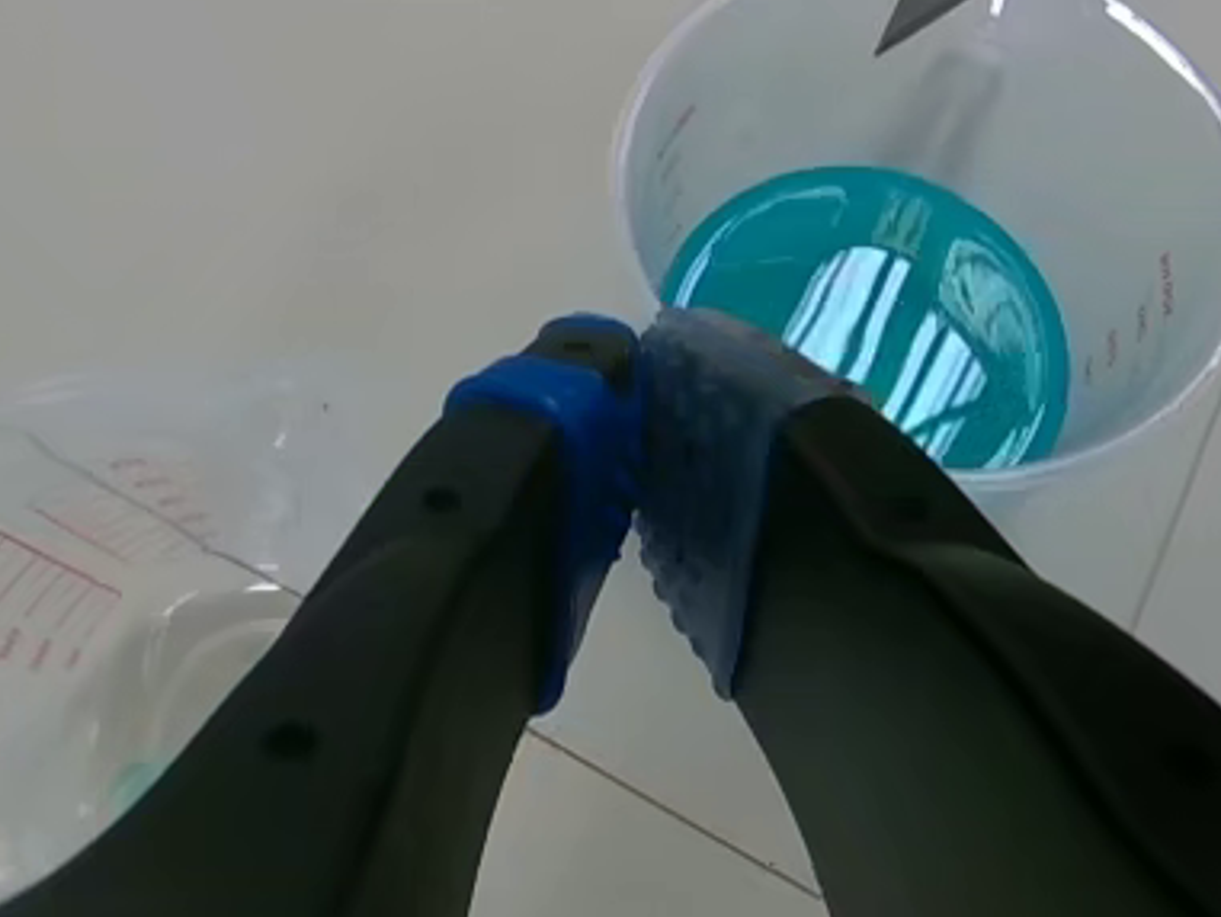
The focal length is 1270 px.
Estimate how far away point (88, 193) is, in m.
0.296
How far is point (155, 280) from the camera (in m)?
0.286
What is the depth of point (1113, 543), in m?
0.246
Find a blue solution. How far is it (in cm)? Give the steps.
Pixel: (866, 267)
Endpoints: (732, 200), (1065, 400)
Apparent size = √((1065 - 732)² + (400 - 200)²) = 388 px
Physical size ≈ 7.2 cm
Depth = focal length × physical size / apparent size = 1270 × 7.2 / 388 = 23.6 cm
